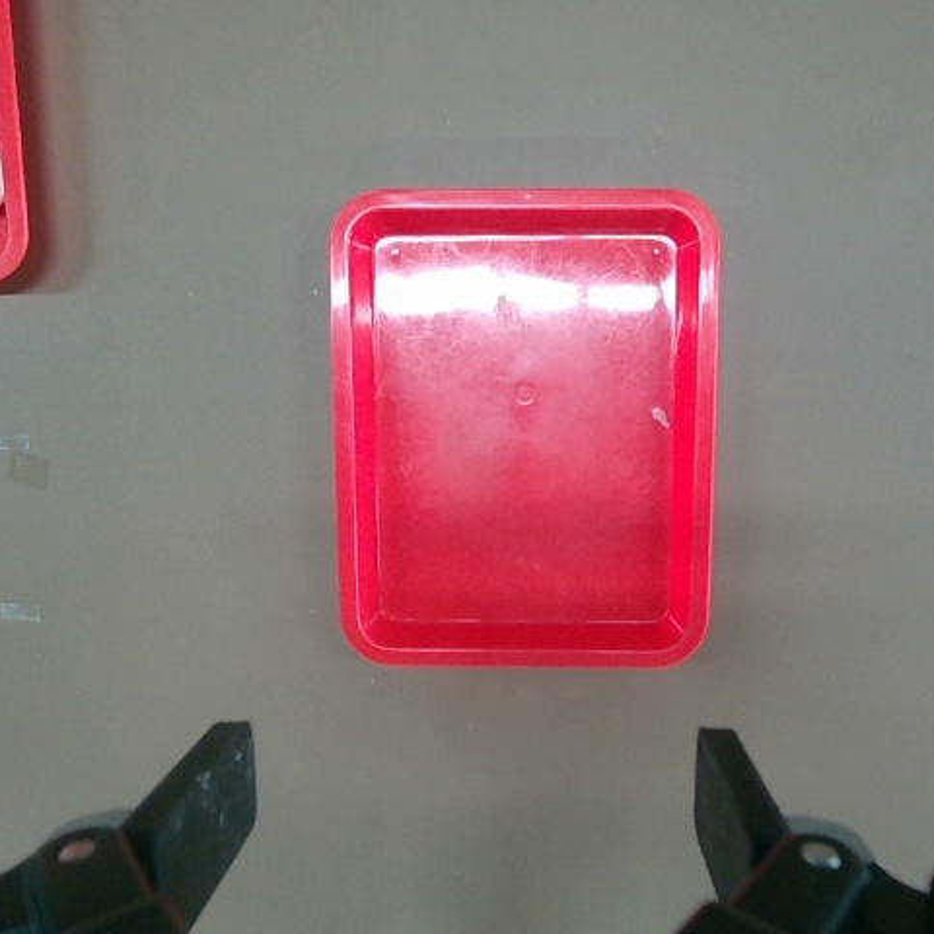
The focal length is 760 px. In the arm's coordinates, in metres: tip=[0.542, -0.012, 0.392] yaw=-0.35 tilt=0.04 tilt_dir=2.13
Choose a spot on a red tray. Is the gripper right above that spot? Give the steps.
Red tray: at (528, 489)
Spot straight below the gripper: (529, 501)
Offset right in the picture ≈ -0.001 m
Offset up in the picture ≈ 0.009 m
Picture right, in the arm's axes = (cos(yaw), sin(yaw)) = (cos(-0.35), sin(-0.35)) = (0.939, -0.343)
Picture up, in the arm's axes = (-sin(yaw), cos(yaw)) = (0.343, 0.939)
Move = offset right · picture right + offset up · picture up = -0.001 · (0.939, -0.343) + 0.009 · (0.343, 0.939) = (0.002, 0.009) m
Goal = tip + move = (0.542, -0.012) + (0.002, 0.009) = (0.544, -0.003) m
Distance to move = √(0.002² + 0.009²) = 0.009 m
Lined up (within 0.02 m)? 0.009 < 0.02, so yes
